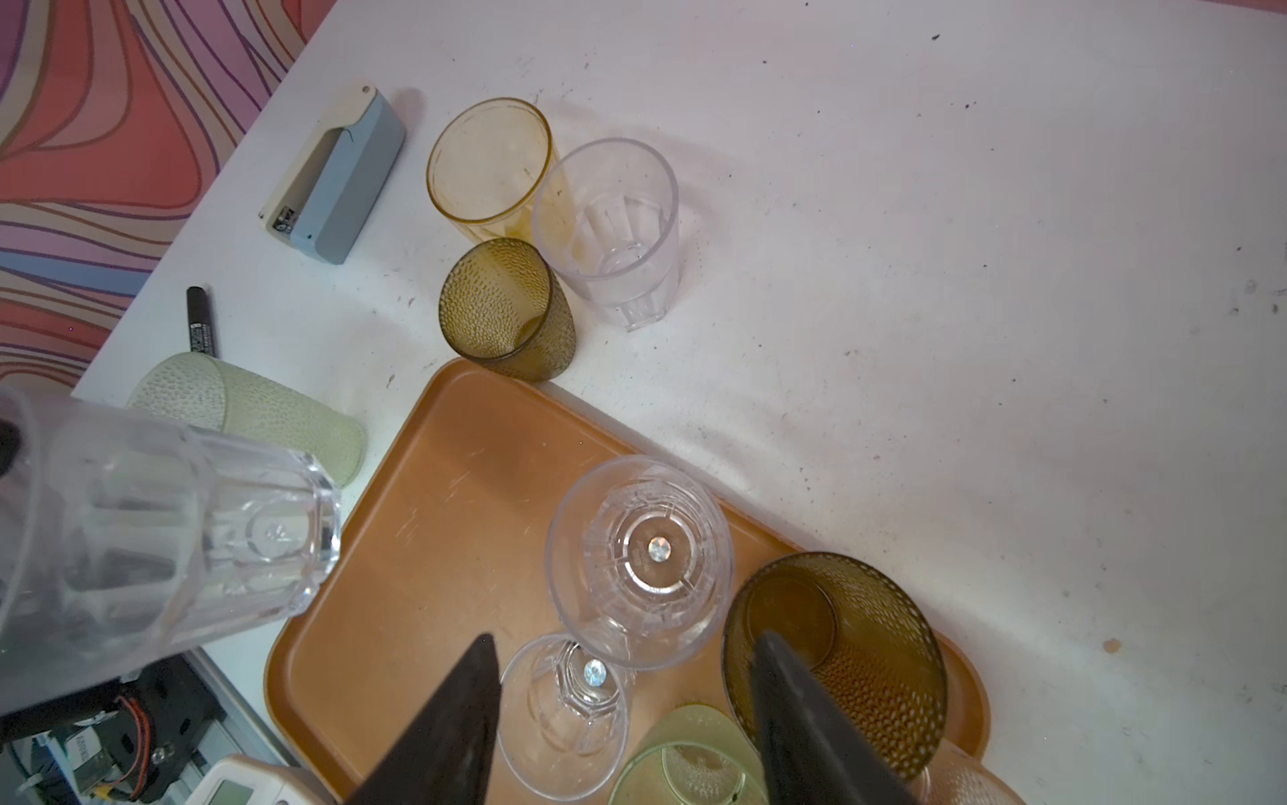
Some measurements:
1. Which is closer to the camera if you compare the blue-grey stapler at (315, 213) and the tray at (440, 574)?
tray
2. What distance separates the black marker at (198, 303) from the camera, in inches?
16.4
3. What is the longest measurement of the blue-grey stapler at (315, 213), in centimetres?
14.2
